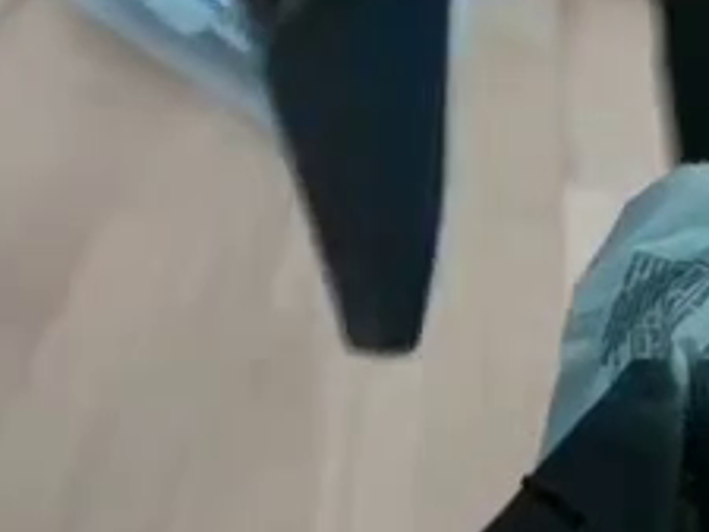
Prompt: How far back is the Stevia packet near <691, 303> relative to point <641, 454>, as seen by the camera, in m? Format: JSON
Response: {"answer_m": 0.034}

Prompt: I'd like the distance from the camera to point <181, 99>. (in m) Format: JSON
Response: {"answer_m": 0.333}

Prompt: Measure how far the Stevia packet near <691, 303> and point <181, 99> are from each other. (in m) Format: JSON
Response: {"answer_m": 0.245}

Prompt: Distance of point <464, 502> from the lens, in m? Format: JSON
Response: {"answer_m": 0.266}

Prompt: Roughly how much farther back than point <326, 467> is point <256, 181>, in m? Format: JSON
Response: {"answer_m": 0.060}

Prompt: I'm trying to tell which is farther from the camera, point <297, 527> or point <67, 1>. Format: JSON
Response: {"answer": "point <67, 1>"}

Prompt: I need the actual distance from point <464, 502> to point <256, 181>, not the on-screen one. (in m) Format: JSON
Response: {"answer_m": 0.117}

Prompt: For the log: distance between point <641, 454> and point <326, 467>, in m? Format: JSON
Response: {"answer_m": 0.187}

